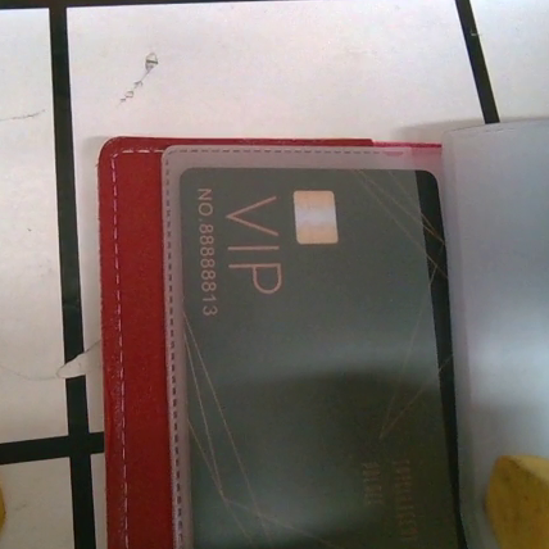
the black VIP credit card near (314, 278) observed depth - 100 mm
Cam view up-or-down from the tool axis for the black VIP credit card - up
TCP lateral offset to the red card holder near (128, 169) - 22 mm to the left
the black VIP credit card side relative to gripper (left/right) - right
